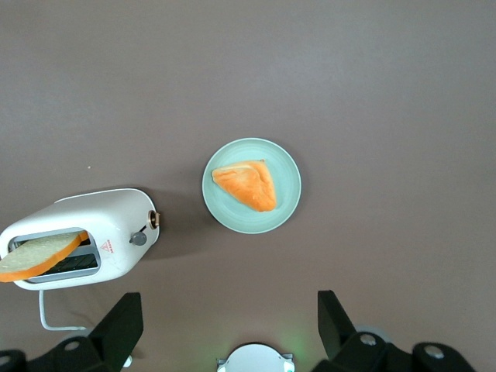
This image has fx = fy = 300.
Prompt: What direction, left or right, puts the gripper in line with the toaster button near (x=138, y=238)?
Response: That's left.

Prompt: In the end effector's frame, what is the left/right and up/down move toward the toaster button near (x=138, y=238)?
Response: It's 18.3 cm left and 7.8 cm down.

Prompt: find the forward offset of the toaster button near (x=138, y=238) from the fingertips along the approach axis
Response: That'd be 33.9 cm.

